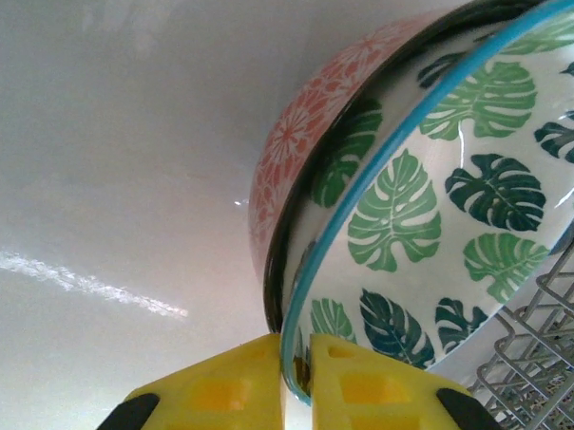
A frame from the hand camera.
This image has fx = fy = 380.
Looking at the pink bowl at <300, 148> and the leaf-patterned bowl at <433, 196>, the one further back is the leaf-patterned bowl.
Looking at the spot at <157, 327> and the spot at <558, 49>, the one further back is the spot at <157, 327>.
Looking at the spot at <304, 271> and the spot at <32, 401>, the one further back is the spot at <32, 401>.
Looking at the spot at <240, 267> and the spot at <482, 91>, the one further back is the spot at <240, 267>.
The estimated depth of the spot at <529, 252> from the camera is 14.4 cm.
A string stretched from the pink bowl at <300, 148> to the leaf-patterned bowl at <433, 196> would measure 9.2 cm.
